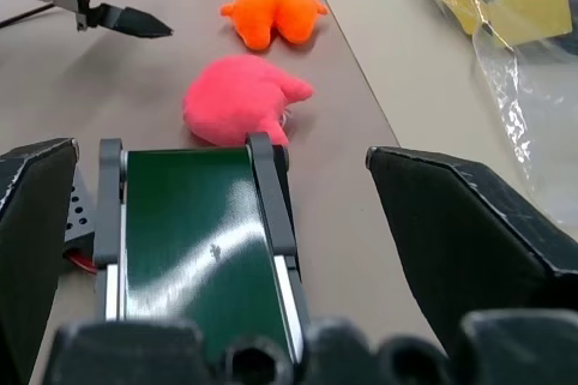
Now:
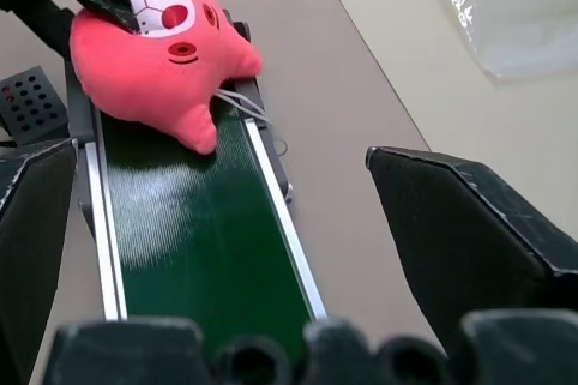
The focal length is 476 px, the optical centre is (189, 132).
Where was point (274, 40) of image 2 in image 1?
[314, 156]
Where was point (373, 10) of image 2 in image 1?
[421, 134]
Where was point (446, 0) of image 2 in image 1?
[502, 131]
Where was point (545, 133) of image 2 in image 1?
out of view
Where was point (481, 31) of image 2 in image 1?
[540, 170]
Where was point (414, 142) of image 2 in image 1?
hidden
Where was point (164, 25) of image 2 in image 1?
moved
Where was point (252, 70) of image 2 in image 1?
moved
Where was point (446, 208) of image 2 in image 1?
on the gripper
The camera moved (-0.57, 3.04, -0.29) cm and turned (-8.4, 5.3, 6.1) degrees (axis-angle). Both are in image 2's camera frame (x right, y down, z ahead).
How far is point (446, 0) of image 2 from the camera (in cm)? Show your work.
Match in image 1: (502, 131)
Lens distortion: small
With the camera's turn undone = (502, 131) rotated by (8.4, -5.3, -6.1) degrees = (441, 33)
Parallax in y = 33 - 0 = 33 px
Pixels from centre = 33 - 132 = -99 px
Depth = (focal length * move down - pixels from centre * move ahead) / parallax = (476 * 3.04 - (-99) * (-0.29)) / 33 = (1447.04 - 28.71) / 33 = 1418.33 / 33 = 43.0 cm
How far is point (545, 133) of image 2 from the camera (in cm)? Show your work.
Match in image 1: out of view, so can't triangulate
Depth: about 33.9 cm
